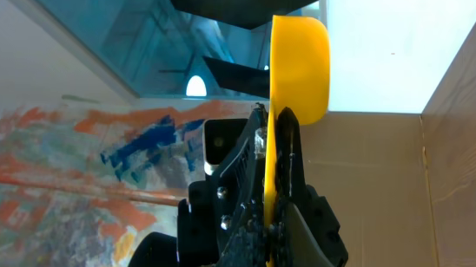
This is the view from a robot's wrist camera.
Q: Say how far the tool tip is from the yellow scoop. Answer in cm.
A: 7.2 centimetres
